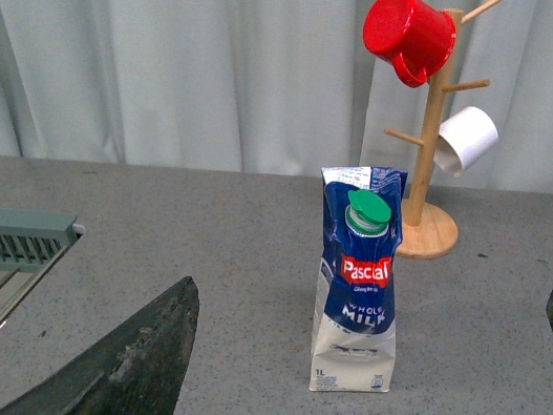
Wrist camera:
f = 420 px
If the robot turned its wrist camera as little as possible so that the red mug ended up dead centre, would it turn right or left?
Right
Which would need a smaller patch of clear table to be put down, the green cap seen at (369, 214) or the red mug?
The green cap
Where would the red mug land, bottom or top, once the image is given a quarter-turn clockwise?
Bottom
True or false: the green cap seen at (369, 214) is not larger than the red mug in real life?
True
Suppose the planner mirrors the frame horizontally. Which side, right or left, holds the green cap seen at (369, 214)?
Left
Using the usual image convention with the origin at the top-left corner, which has a greater row index: the green cap seen at (369, 214) or the red mug?
The green cap
